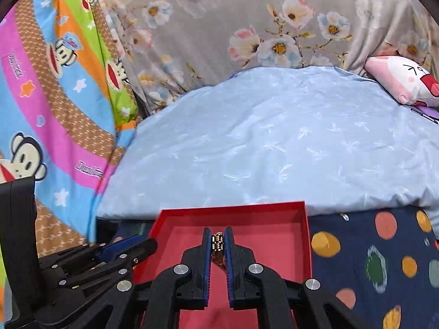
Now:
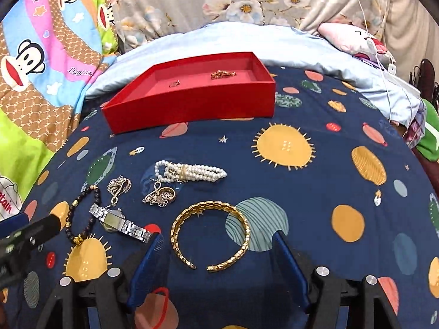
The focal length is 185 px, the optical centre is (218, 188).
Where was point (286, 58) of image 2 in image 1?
[354, 194]
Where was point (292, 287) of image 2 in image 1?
on the gripper
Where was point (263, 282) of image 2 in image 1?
out of view
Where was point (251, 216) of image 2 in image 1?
out of view
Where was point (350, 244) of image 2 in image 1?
out of view
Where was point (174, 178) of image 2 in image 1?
out of view
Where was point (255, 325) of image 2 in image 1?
out of view
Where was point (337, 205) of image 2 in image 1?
out of view
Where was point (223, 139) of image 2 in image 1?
out of view
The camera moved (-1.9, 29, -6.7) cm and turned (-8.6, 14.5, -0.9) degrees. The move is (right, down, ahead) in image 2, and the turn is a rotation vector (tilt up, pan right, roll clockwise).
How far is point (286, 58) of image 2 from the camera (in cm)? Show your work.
Same point in image 1: (354, 194)
Lens distortion: too large to triangulate
Depth by eye ~ 34.1 cm
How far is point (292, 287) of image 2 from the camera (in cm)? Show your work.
Same point in image 1: it moves with the camera, so can't triangulate
Depth by eye ~ 7.5 cm
